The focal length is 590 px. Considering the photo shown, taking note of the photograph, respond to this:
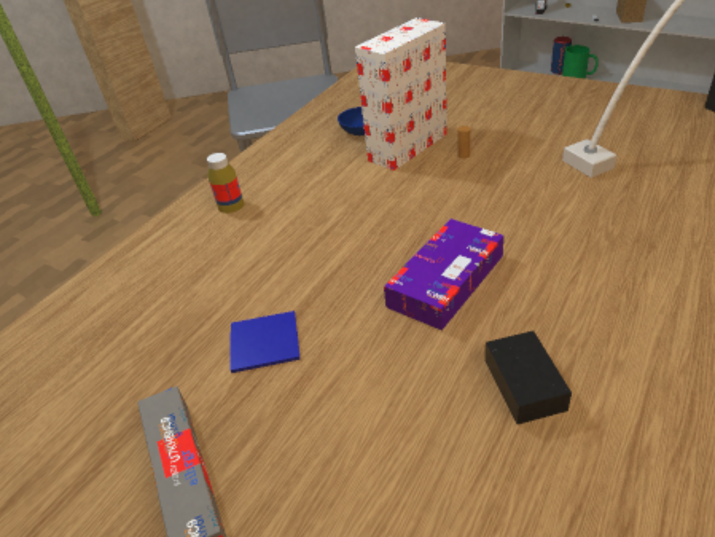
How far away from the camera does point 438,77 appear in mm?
1060

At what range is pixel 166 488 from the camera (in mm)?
571

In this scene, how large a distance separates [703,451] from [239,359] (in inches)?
20.95

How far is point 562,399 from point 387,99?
58.4 cm

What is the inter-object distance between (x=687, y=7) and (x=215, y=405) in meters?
2.059

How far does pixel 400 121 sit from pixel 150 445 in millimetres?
662

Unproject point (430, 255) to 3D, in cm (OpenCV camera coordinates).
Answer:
(10.1, -1.7, 79.8)

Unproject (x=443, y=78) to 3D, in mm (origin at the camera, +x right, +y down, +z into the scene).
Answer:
(157, -343, 1072)

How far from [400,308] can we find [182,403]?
0.289 meters

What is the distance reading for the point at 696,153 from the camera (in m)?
1.001

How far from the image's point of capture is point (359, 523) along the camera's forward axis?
1.823 feet

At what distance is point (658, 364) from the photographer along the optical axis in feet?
2.156

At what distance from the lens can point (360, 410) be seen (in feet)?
2.165

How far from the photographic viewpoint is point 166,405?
0.652 meters

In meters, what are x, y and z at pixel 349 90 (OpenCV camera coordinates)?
(-0.016, -0.403, 1.358)

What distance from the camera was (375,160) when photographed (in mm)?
1081

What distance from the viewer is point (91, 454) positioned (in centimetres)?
65.9
